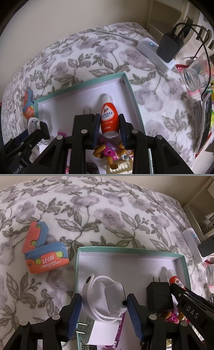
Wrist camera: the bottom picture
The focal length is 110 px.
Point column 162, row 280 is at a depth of twenty-one centimetres.
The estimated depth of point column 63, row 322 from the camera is seven centimetres.
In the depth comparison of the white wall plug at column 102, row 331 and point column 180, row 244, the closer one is the white wall plug at column 102, row 331.
